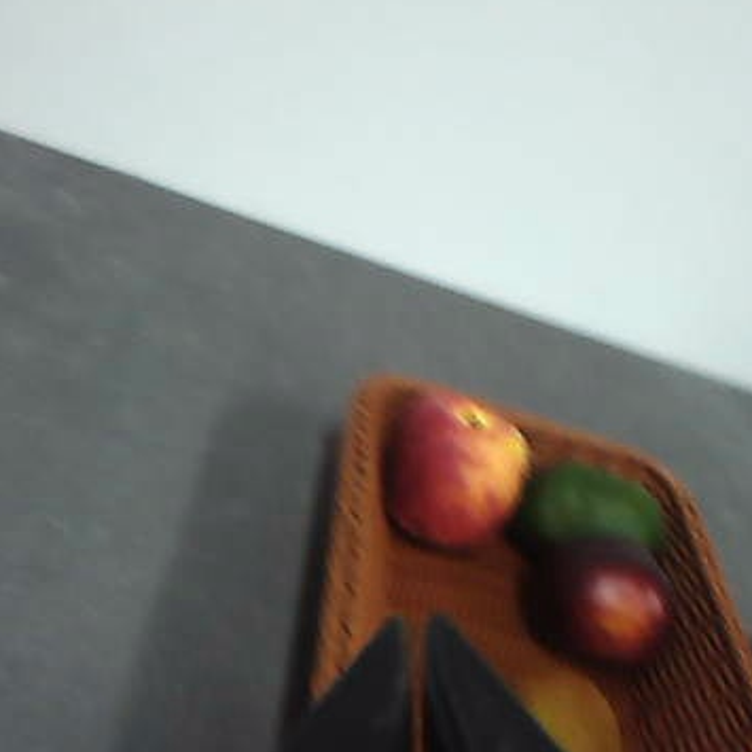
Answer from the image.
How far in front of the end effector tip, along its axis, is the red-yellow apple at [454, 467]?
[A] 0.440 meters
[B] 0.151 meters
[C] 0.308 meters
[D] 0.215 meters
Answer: C
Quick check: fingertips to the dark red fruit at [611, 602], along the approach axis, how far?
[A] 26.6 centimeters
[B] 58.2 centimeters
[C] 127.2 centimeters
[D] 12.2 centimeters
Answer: A
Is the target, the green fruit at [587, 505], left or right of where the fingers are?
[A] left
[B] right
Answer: B
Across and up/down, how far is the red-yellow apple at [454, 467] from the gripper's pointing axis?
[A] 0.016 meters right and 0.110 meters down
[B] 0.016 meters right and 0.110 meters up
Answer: A
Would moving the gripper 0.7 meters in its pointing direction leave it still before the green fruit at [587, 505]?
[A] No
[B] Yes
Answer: A
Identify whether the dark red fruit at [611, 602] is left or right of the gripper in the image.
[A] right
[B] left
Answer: A
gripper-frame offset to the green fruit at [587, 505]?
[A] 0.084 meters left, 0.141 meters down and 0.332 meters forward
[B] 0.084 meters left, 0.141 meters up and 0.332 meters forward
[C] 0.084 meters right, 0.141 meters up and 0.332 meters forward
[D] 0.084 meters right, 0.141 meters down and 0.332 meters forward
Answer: D
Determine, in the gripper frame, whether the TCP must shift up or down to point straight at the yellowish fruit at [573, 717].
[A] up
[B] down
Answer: B
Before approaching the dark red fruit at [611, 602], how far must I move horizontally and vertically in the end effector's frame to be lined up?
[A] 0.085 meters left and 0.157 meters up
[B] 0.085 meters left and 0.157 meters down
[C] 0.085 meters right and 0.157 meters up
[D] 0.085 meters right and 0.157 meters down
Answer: D
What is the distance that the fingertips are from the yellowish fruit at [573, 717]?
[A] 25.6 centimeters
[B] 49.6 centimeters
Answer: A
